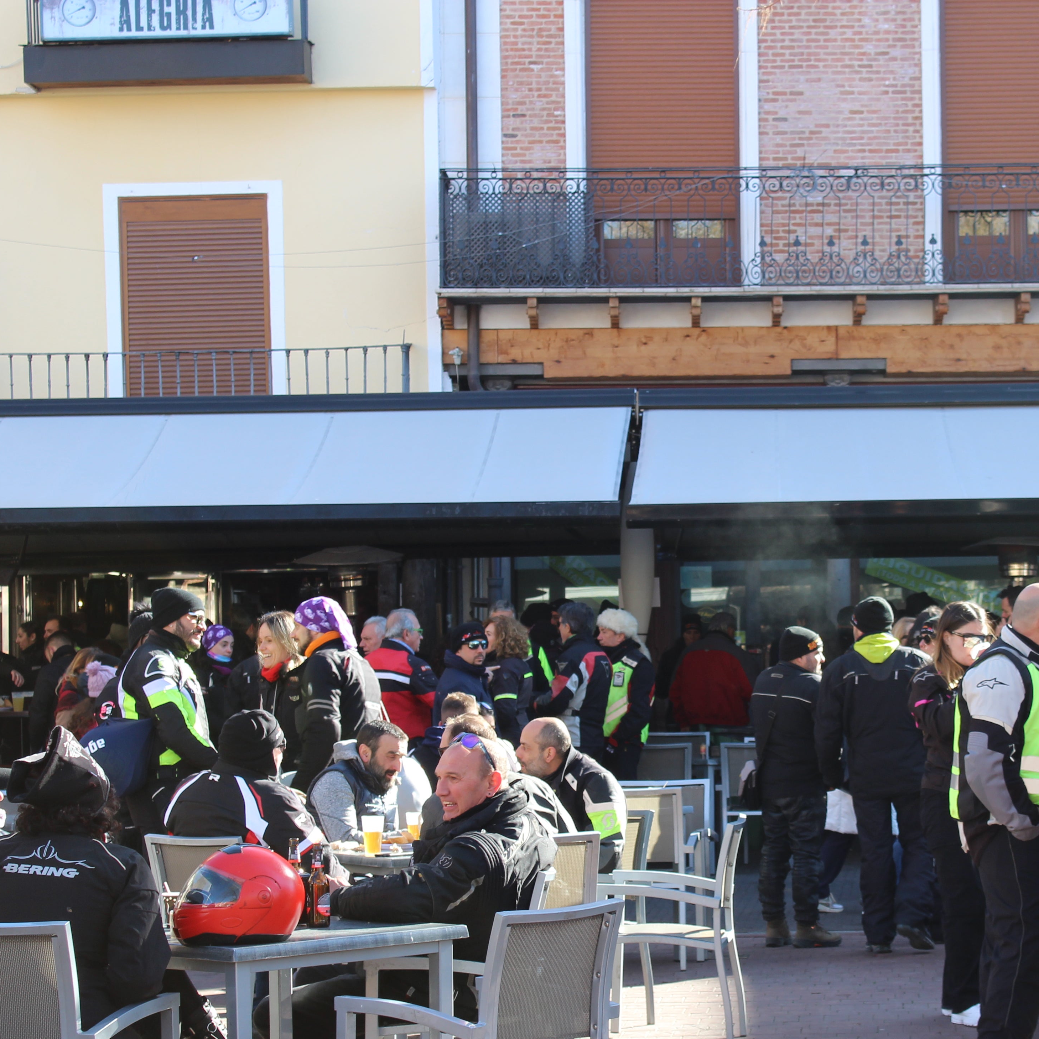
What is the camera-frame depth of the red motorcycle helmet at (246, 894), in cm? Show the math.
Edges: (179, 897), (305, 897)
Physical span across the view: about 34.4 cm
Apparent span = 305 - 179 = 126 px
Focal length: about 1670 px
Depth = focal length * physical span / apparent span = 1670 * 34.4 / 126 = 455.9 cm
